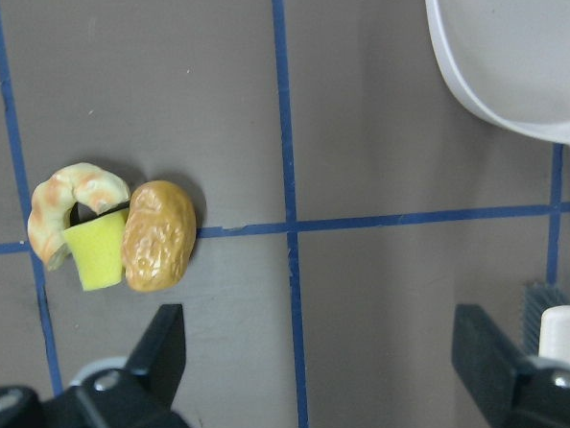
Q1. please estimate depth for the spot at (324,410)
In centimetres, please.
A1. 42.6

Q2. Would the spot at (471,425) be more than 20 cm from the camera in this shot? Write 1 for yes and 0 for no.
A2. 1

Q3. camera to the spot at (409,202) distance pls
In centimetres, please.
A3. 39.2

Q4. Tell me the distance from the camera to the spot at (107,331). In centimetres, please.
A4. 41.2

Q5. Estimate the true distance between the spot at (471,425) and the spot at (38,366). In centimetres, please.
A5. 41.6

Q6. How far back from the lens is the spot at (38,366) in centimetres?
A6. 41.7

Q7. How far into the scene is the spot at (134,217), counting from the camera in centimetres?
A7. 34.3

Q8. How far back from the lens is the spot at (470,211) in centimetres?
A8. 39.8

